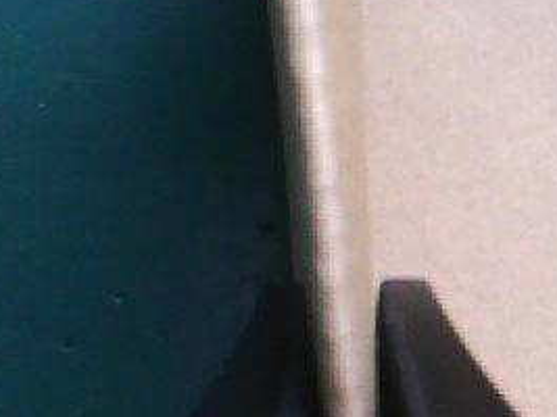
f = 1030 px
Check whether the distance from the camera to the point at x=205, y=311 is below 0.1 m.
Nope.

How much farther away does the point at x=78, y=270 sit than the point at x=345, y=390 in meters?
0.096

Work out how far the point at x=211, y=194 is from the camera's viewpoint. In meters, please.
0.187

